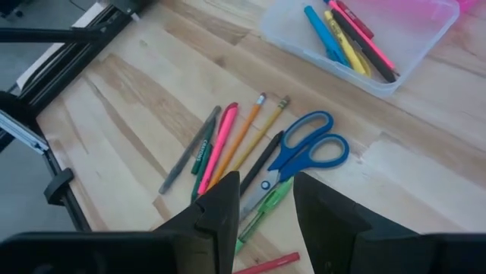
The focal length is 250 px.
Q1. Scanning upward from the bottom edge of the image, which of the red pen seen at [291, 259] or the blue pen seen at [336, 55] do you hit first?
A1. the red pen

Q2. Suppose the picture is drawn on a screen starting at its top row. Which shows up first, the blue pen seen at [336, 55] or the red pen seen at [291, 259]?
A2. the blue pen

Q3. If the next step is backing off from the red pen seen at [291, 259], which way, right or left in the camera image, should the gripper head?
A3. left

